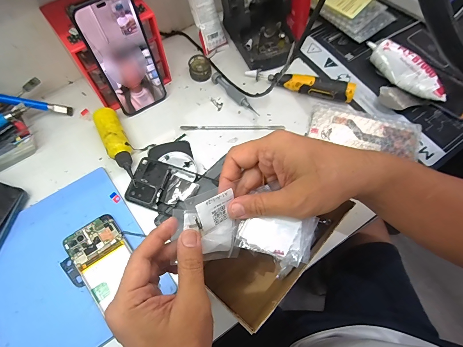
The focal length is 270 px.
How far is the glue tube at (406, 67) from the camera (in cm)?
46.3
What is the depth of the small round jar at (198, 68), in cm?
48.3
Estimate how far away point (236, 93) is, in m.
0.46
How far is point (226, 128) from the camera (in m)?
0.45
